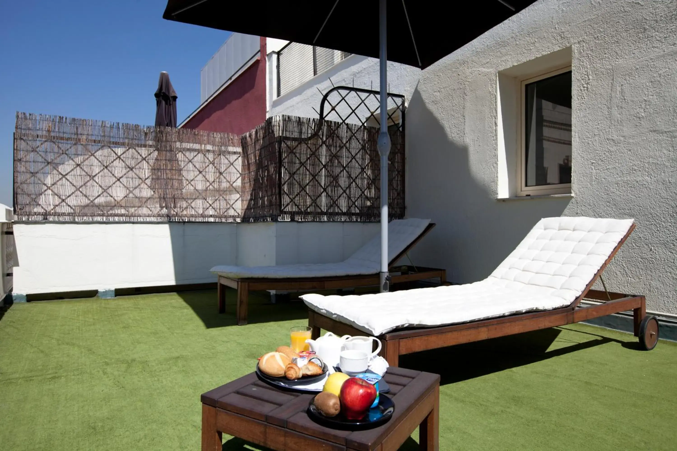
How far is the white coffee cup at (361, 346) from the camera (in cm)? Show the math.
Edge pixels: (345, 339), (379, 352)
Real size ≈ 12.0 cm
Size in the image = √((379 - 345)² + (352 - 339)²) = 36 px
Focal length ≈ 450 px
Distance = focal length × real size / size in the image = 450 × 12.0 / 36 = 150.0 cm
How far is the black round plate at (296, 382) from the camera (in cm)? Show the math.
Edge pixels: (255, 372), (326, 373)
Real size ≈ 22.1 cm
Size in the image = √((326 - 255)² + (373 - 372)²) = 71 px
Distance = focal length × real size / size in the image = 450 × 22.1 / 71 = 140.1 cm
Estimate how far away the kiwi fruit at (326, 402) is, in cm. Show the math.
Edge pixels: (313, 404), (340, 404)
Real size ≈ 7.0 cm
Size in the image = 340 - 313 = 27 px
Distance = focal length × real size / size in the image = 450 × 7.0 / 27 = 116.7 cm
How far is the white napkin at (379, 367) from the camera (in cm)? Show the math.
Edge pixels: (369, 360), (387, 368)
Real size ≈ 6.6 cm
Size in the image = √((387 - 369)² + (368 - 360)²) = 20 px
Distance = focal length × real size / size in the image = 450 × 6.6 / 20 = 148.5 cm
